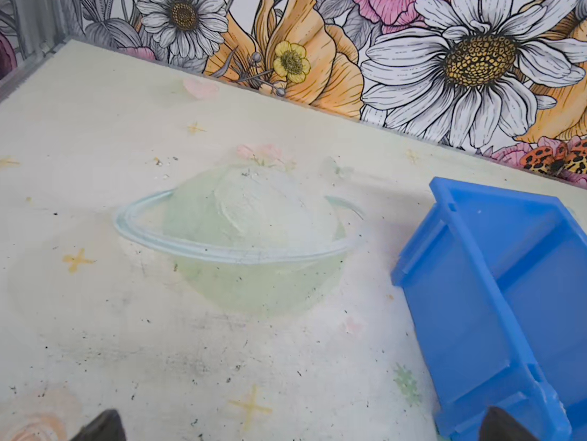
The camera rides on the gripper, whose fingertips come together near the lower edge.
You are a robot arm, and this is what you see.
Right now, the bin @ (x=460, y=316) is 24.3 centimetres from the gripper tips.
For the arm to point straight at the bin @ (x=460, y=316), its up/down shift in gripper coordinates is 10.9 centimetres down.
